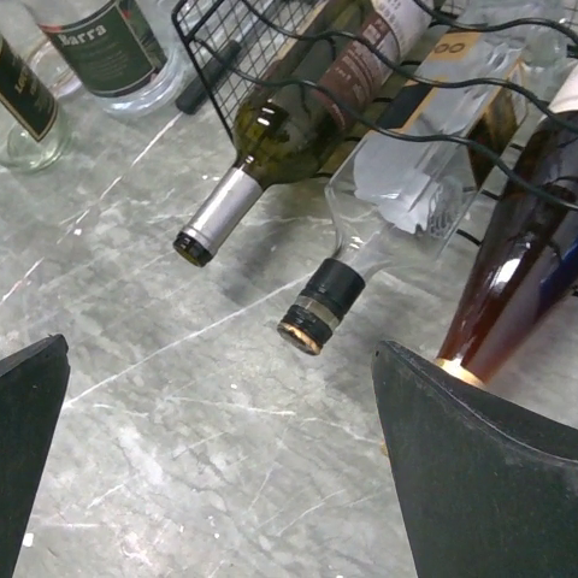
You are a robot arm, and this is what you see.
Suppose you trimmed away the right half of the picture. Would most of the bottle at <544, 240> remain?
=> no
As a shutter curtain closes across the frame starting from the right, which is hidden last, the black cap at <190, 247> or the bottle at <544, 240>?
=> the black cap
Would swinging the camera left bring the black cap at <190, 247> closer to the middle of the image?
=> yes
